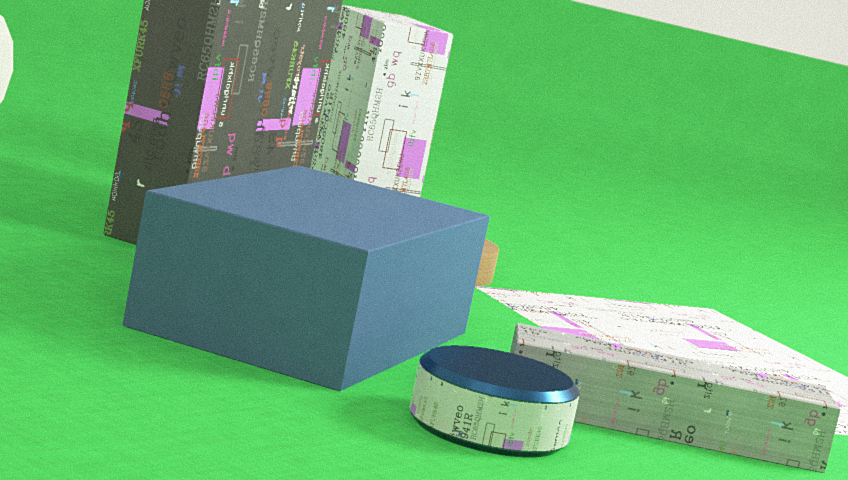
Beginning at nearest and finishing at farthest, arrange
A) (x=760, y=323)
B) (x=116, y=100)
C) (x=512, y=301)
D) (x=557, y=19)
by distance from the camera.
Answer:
(x=512, y=301) → (x=760, y=323) → (x=116, y=100) → (x=557, y=19)

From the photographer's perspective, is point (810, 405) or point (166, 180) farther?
point (166, 180)

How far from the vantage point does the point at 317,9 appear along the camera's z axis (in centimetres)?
131.5

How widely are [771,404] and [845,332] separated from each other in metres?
0.450

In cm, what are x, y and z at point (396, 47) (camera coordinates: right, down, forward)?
(-2.1, -14.4, 139.9)

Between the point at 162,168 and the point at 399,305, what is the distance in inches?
10.05

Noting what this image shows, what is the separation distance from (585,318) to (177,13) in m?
0.352

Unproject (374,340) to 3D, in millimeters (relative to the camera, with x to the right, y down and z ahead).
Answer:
(-27, 55, 1024)

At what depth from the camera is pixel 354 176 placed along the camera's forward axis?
1412 mm

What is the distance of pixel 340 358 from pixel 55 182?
0.483 meters

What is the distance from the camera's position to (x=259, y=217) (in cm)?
100.9

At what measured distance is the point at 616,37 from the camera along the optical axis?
15.713 ft

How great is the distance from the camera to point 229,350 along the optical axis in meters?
1.013

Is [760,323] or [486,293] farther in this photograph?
[760,323]

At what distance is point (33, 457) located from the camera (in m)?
0.797

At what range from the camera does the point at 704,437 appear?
1028 mm

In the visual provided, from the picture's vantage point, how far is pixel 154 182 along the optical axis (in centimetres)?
123.4
